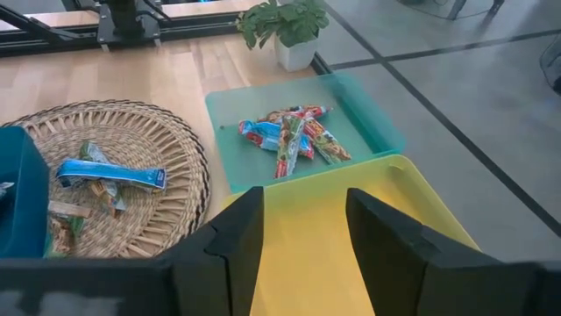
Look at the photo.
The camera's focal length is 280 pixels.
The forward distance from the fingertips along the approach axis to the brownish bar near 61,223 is 18.2 centimetres.
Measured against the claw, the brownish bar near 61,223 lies left.
